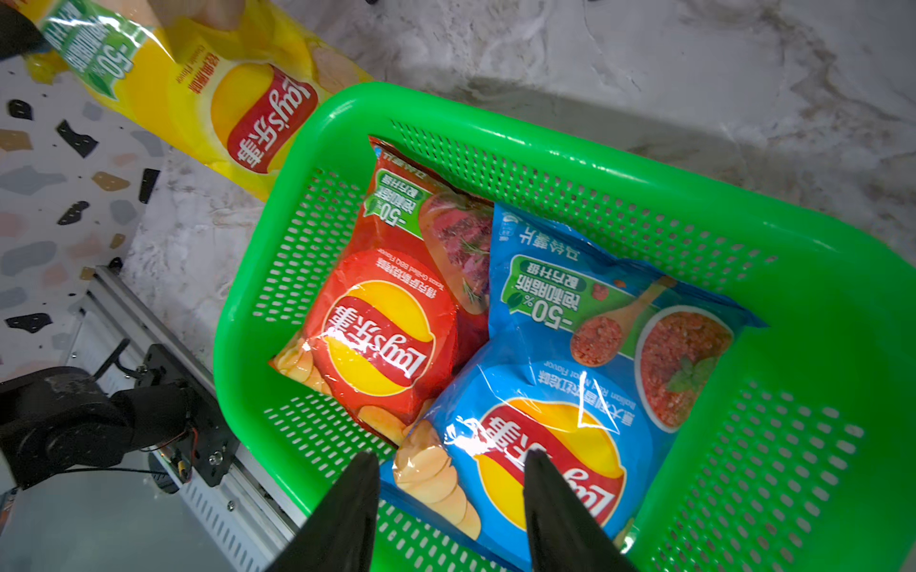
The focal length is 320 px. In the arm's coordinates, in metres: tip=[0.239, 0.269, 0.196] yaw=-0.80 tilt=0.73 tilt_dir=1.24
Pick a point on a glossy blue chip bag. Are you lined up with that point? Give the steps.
Glossy blue chip bag: pixel (583, 382)
Where the gripper would land if lowered vertically: (515, 408)
Gap right in the picture ≈ 0.037 m
Gap up in the picture ≈ 0.015 m
Picture right, in the arm's axes = (cos(yaw), sin(yaw)) = (cos(-0.80), sin(-0.80)) = (0.697, -0.717)
Picture up, in the arm's axes = (-sin(yaw), cos(yaw)) = (0.717, 0.697)
Move = gap right × picture right + gap up × picture up = 0.037 × (0.697, -0.717) + 0.015 × (0.717, 0.697) = (0.037, -0.016) m
Target = tip + move = (0.239, 0.269) + (0.037, -0.016) = (0.276, 0.253) m
Distance to move = √(0.037² + (-0.016)²) = 0.040 m
Lined up (within 0.02 m)? 0.040 ≥ 0.02, so no
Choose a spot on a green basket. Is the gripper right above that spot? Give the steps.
Green basket: pixel (784, 487)
Where the gripper would land if lowered vertically: (515, 408)
Gap right in the picture ≈ 0.124 m
Gap up in the picture ≈ -0.030 m
Picture right, in the arm's axes = (cos(yaw), sin(yaw)) = (cos(-0.80), sin(-0.80)) = (0.697, -0.717)
Picture up, in the arm's axes = (-sin(yaw), cos(yaw)) = (0.717, 0.697)
Move = gap right × picture right + gap up × picture up = 0.124 × (0.697, -0.717) + (-0.030) × (0.717, 0.697) = (0.065, -0.110) m
Target = tip + move = (0.239, 0.269) + (0.065, -0.110) = (0.304, 0.159) m
Distance to move = √(0.065² + (-0.110)²) = 0.128 m
Lined up (within 0.02 m)? 0.128 ≥ 0.02, so no
